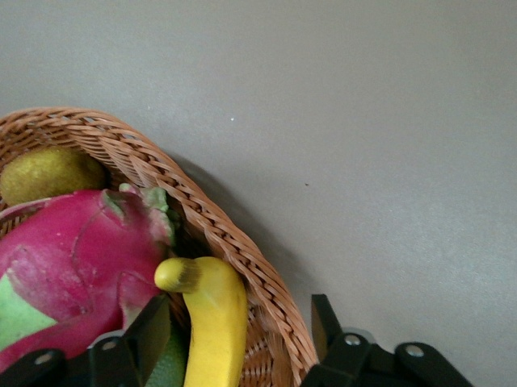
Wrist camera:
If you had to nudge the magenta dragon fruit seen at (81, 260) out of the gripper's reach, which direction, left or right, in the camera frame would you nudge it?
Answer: Left.
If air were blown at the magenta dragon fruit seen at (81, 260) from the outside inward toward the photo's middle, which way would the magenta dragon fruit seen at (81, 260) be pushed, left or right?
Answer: Right.
